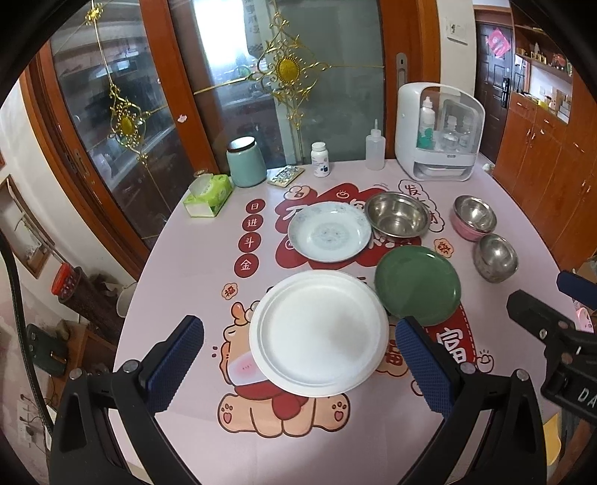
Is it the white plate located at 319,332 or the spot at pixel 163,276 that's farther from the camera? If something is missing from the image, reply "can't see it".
The spot at pixel 163,276 is more distant.

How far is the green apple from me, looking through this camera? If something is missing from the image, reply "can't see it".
can't see it

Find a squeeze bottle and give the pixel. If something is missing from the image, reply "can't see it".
374,149

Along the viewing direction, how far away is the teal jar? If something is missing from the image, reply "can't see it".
About 622mm.

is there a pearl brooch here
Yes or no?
No.

